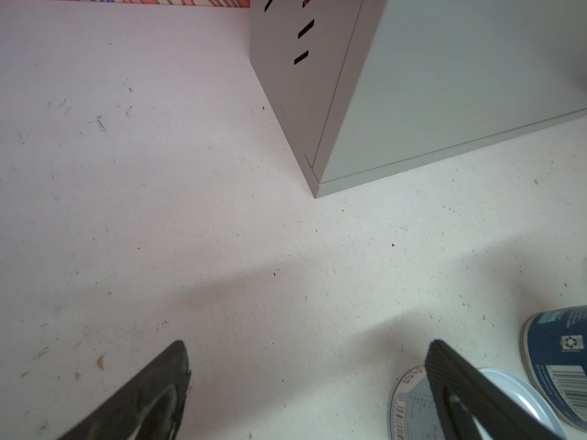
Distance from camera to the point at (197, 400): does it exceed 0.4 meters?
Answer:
no
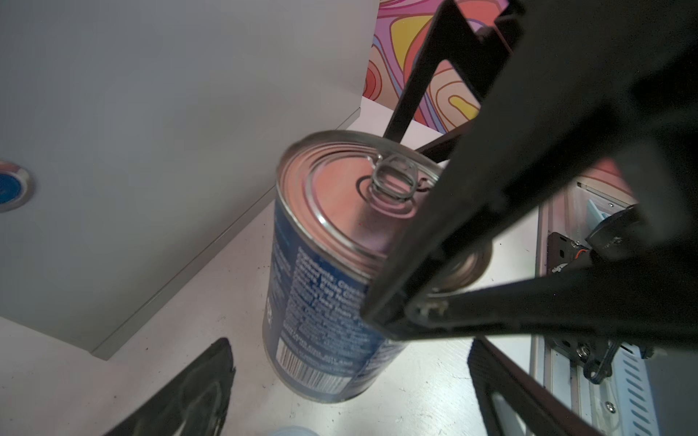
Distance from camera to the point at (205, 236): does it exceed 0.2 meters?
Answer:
yes
